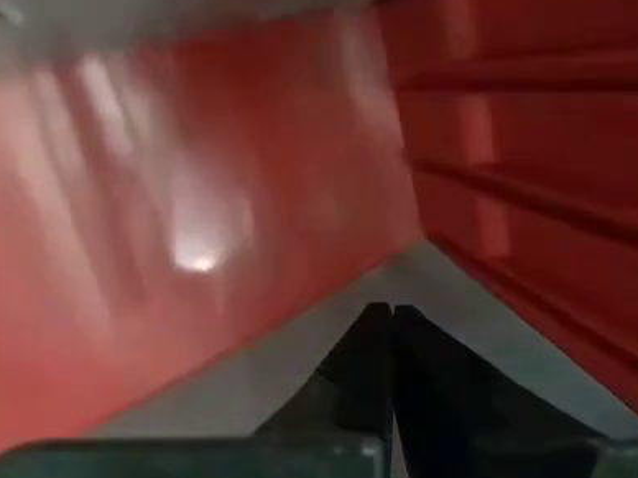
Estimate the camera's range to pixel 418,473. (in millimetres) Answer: roughly 83 mm
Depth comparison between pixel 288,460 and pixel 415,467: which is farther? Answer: pixel 415,467
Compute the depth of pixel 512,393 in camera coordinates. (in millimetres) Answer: roughly 67 mm
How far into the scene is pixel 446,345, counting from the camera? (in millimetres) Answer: roughly 83 mm
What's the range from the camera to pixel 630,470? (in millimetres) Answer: roughly 34 mm
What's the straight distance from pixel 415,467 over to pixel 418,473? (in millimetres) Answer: roughly 2 mm
